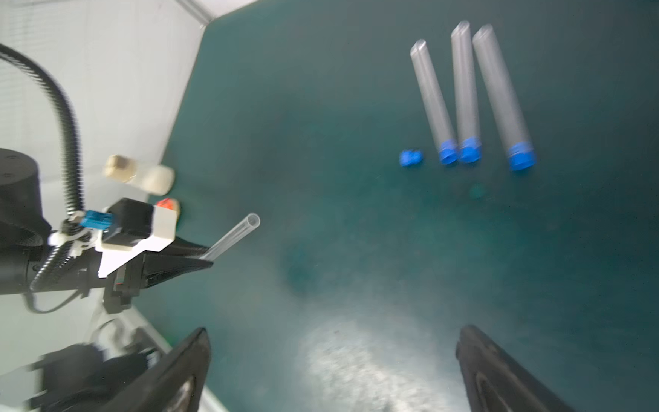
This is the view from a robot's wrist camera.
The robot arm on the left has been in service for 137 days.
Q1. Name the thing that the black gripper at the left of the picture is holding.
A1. It is a clear, open-ended tube.

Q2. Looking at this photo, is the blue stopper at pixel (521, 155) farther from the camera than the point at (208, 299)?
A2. No.

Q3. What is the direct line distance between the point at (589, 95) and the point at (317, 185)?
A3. 29.4 cm.

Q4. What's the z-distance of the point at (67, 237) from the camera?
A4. 22.8 cm.

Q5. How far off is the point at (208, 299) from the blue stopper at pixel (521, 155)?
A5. 47.8 cm.

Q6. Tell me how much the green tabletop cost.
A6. I can't tell the price of the tabletop from the photo.

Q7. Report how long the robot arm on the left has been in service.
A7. The robot arm on the left has been in service for 137 days.

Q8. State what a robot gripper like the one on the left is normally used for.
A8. It is normally used for grasping and moving objects.

